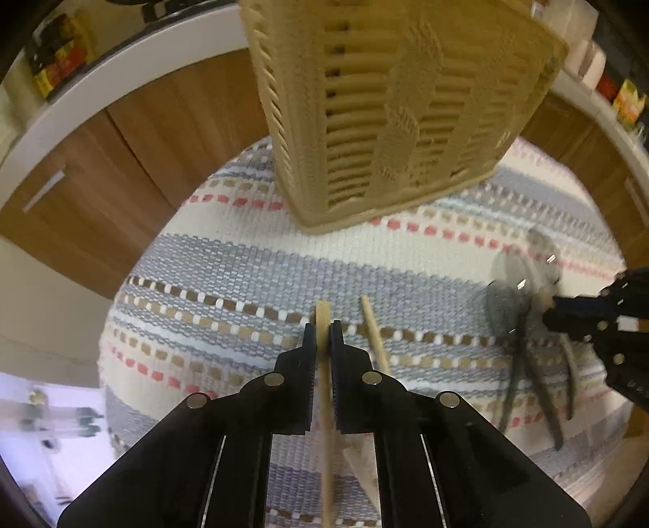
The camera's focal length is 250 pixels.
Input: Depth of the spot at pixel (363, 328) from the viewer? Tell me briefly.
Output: Along the camera's viewing axis, the spot at pixel (363, 328) is 132 mm out.
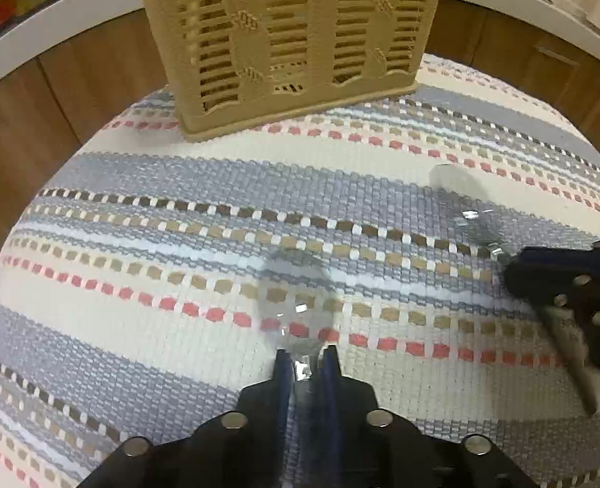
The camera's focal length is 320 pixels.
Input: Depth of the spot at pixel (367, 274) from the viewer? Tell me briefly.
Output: Along the camera's viewing axis, the spot at pixel (367, 274) is 146 mm out.
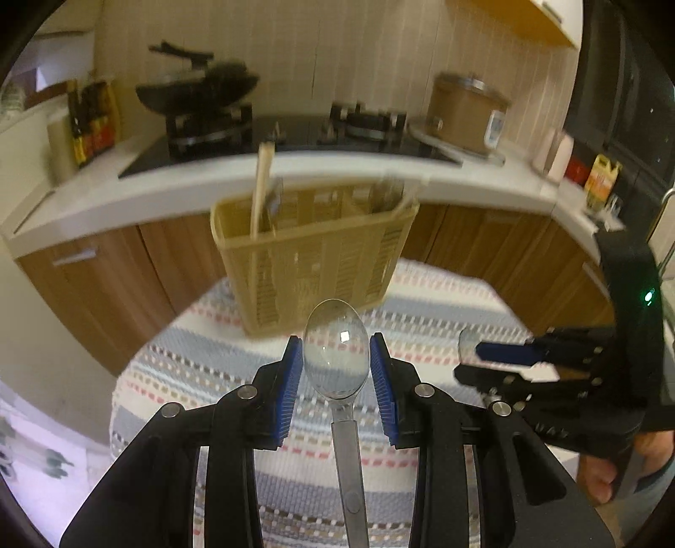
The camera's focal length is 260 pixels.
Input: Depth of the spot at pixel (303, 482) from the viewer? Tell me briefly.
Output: Along the camera's viewing axis, the spot at pixel (303, 482) is 182 mm out.
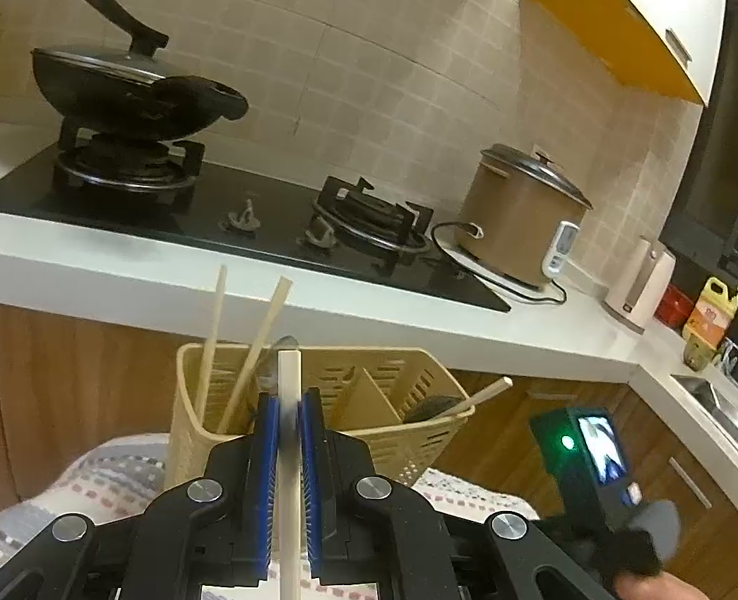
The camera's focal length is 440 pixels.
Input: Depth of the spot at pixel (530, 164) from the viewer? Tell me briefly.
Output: Along the camera's viewing axis, the spot at pixel (530, 164) is 791 mm out.
